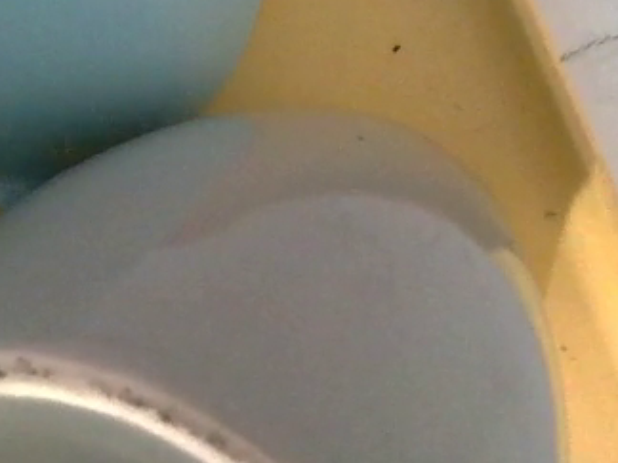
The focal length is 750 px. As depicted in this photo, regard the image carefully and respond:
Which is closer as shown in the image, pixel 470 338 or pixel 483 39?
pixel 470 338

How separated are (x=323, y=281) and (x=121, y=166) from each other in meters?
0.024

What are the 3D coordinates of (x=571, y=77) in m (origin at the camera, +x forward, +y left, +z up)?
(0.136, -0.043, 0.026)

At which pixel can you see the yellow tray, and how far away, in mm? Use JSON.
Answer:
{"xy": [390, 18], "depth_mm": 136}

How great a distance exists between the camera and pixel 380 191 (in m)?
0.081

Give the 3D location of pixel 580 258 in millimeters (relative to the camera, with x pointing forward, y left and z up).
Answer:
(135, -46, -5)

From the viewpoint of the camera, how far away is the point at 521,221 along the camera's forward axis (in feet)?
0.447

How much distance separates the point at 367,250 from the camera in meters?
0.070

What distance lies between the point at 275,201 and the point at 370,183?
0.016 metres

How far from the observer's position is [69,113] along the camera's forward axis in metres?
0.096

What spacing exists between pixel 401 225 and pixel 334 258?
0.013 m

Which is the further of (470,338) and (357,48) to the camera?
(357,48)

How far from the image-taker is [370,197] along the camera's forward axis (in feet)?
0.257

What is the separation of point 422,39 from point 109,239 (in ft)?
0.298

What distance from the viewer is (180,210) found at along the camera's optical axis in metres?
0.064

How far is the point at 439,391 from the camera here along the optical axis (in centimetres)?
6.4

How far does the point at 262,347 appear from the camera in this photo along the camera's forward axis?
0.175 feet

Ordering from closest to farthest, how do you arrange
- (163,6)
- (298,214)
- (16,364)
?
(16,364)
(298,214)
(163,6)
